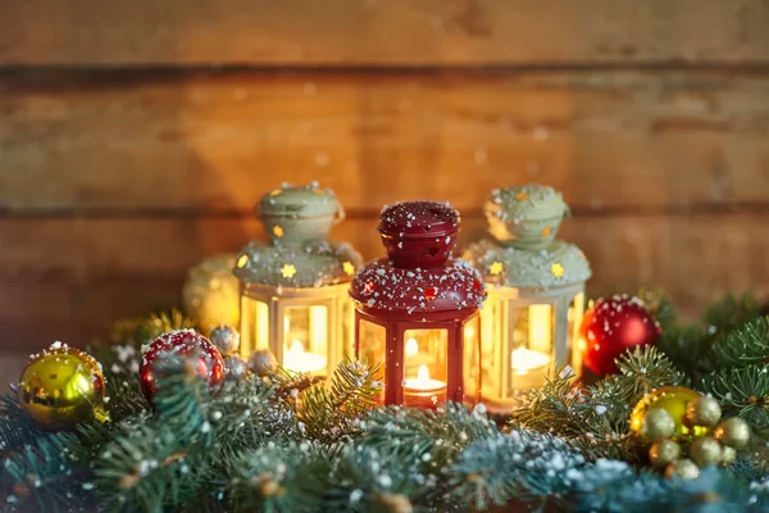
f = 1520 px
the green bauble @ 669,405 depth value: 131 centimeters
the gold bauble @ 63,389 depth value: 136 centimeters
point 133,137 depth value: 178 centimeters
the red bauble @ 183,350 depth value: 136 centimeters
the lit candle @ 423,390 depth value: 144 centimeters
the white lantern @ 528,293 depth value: 151 centimeters
